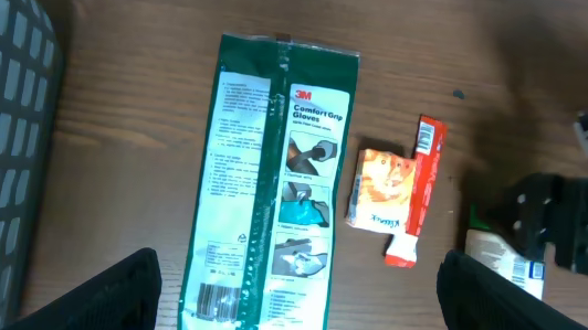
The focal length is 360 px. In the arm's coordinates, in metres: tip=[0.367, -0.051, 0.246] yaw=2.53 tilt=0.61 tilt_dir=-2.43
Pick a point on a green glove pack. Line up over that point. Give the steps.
Green glove pack: at (255, 289)
Going straight down, the gripper lands at: (249, 213)
Gap right in the image ≈ 0.008 m
Gap up in the image ≈ -0.067 m
Image right, in the arm's axes = (cos(yaw), sin(yaw)) = (cos(2.53), sin(2.53)) = (-0.819, 0.574)
Image up, in the arm's axes = (-sin(yaw), cos(yaw)) = (-0.574, -0.819)
Move = gap right × image right + gap up × image up = 0.008 × (-0.819, 0.574) + (-0.067) × (-0.574, -0.819) = (0.032, 0.059) m
New position = tip + move = (0.367, -0.051) + (0.032, 0.059) = (0.399, 0.008) m
Length of the move = √(0.032² + 0.059²) = 0.067 m
Lined up before moving (within 0.02 m)? 0.067 ≥ 0.02, so no
